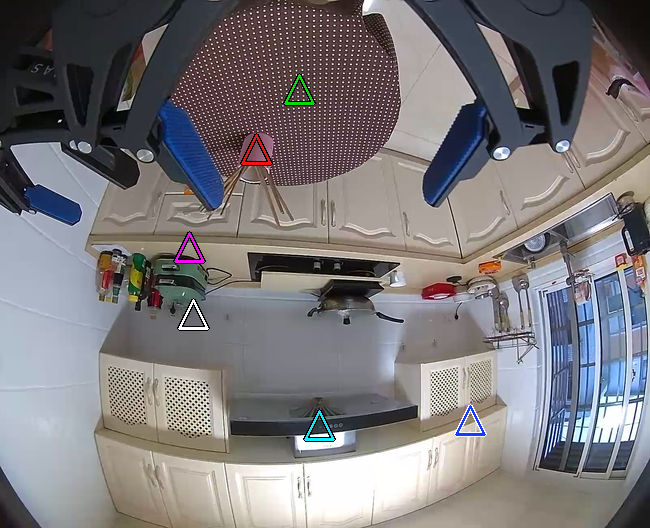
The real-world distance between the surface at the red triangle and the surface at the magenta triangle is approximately sixty-five centimetres.
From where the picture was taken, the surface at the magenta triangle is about ninety-eight centimetres away.
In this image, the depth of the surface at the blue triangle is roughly one hundred nineteen centimetres.
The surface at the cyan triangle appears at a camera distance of ninety-two centimetres.
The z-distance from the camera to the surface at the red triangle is fifty-one centimetres.
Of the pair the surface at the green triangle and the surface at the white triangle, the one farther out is the surface at the white triangle.
